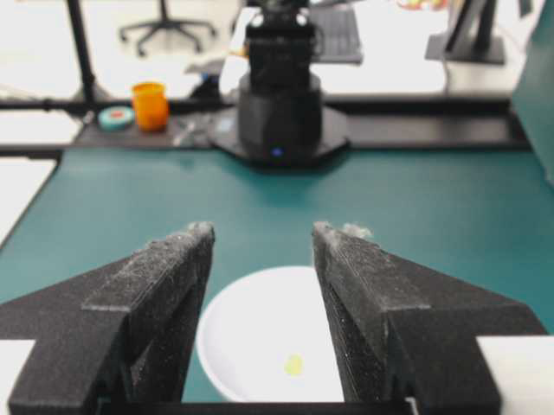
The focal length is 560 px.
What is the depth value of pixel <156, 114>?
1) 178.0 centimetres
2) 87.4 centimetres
2
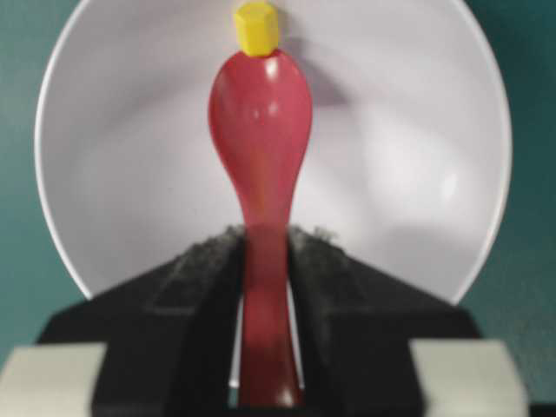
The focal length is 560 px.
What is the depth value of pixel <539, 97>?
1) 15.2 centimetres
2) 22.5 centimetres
2
